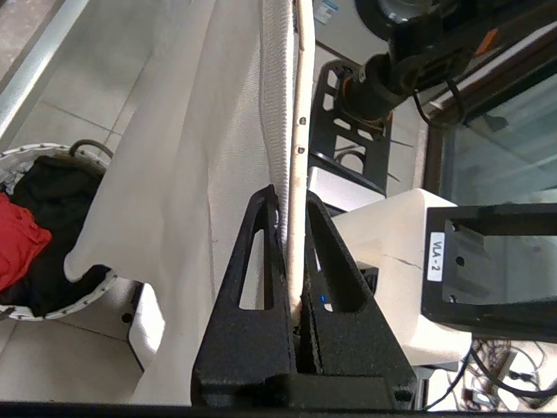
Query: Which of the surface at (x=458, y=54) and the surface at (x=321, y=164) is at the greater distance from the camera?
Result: The surface at (x=321, y=164)
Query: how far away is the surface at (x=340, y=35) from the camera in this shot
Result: 1572 mm
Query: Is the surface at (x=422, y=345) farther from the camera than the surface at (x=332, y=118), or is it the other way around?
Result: The surface at (x=332, y=118)
